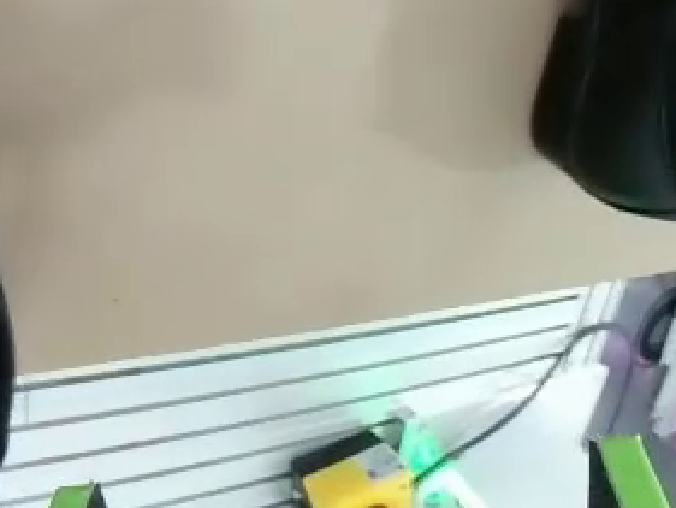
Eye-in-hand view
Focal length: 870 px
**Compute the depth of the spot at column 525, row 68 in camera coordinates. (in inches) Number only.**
15.4

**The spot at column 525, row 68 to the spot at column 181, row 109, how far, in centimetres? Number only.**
16.8

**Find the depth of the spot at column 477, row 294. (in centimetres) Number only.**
44.9

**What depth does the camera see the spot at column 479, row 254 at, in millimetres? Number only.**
433

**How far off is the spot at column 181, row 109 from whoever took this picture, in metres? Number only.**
0.308

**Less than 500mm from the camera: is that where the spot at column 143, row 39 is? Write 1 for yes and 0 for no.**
1

